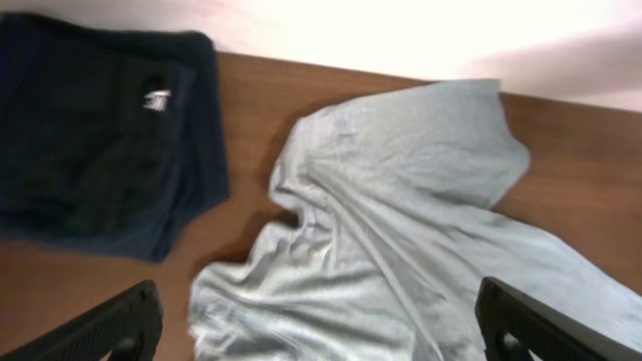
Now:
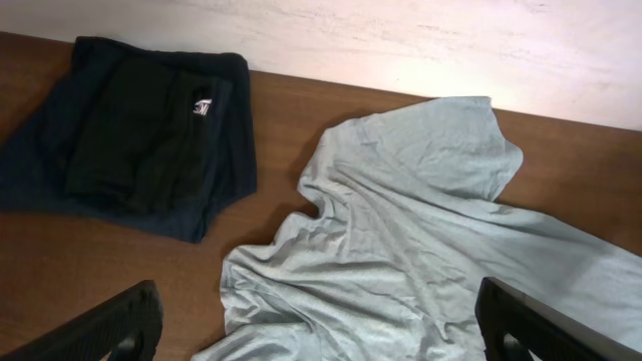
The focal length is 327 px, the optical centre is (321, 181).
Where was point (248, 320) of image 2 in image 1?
[222, 351]
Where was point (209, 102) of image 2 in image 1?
[165, 94]
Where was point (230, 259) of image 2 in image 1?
[199, 280]
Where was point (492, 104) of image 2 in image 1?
[500, 89]
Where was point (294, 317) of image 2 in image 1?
[275, 345]
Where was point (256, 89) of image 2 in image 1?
[224, 75]
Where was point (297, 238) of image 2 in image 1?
[276, 251]
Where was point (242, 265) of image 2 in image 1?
[214, 287]
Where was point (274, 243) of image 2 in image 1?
[250, 260]
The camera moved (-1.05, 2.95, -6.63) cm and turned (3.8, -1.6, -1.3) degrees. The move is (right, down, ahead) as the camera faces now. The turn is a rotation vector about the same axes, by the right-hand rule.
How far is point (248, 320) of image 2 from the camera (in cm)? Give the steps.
In image 1: (222, 351)
Lens distortion: small
Without the rotation = (222, 351) rotated by (-3.8, 1.6, 1.3) degrees = (224, 376)
Parallax in y = 376 − 320 = 56 px
Pixels from centre = 376 − 181 = 195 px
Depth = (focal length × move down − pixels from centre × move ahead) / parallax = (327 × 2.95 − 195 × (-6.63)) / 56 = (964.65 − (-1292.85)) / 56 = 2257.5 / 56 = 40.3 cm
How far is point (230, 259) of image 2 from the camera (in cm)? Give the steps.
In image 1: (199, 280)
Lens distortion: small
Without the rotation = (199, 280) rotated by (-3.8, 1.6, 1.3) degrees = (204, 300)
Parallax in y = 300 − 259 = 41 px
Pixels from centre = 300 − 181 = 119 px
Depth = (focal length × move down − pixels from centre × move ahead) / parallax = (327 × 2.95 − 119 × (-6.63)) / 41 = (964.65 − (-788.97)) / 41 = 1753.62 / 41 = 42.8 cm
